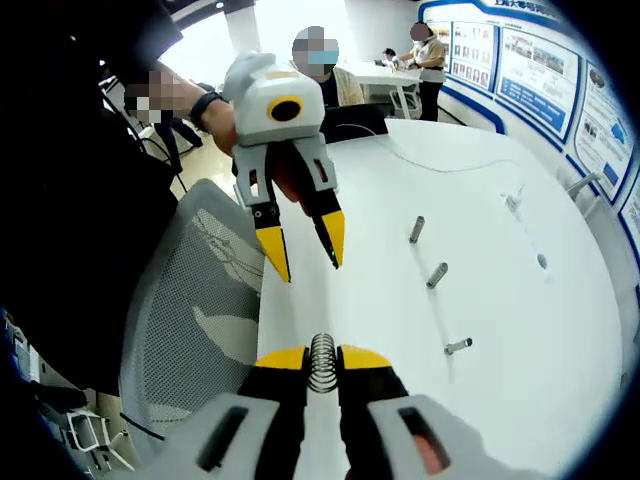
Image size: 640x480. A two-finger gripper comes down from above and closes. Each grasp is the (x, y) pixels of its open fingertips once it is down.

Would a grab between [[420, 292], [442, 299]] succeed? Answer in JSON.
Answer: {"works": false, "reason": "misses"}

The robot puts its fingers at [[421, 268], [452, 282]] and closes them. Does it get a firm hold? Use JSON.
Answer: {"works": true}

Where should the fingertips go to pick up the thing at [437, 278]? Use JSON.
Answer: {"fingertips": [[426, 269], [447, 283]]}

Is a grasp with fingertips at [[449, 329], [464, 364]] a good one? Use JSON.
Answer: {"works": true}

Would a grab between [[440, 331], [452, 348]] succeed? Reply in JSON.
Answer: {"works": false, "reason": "finger_hits_object"}

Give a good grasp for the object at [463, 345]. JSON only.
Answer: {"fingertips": [[452, 328], [462, 364]]}

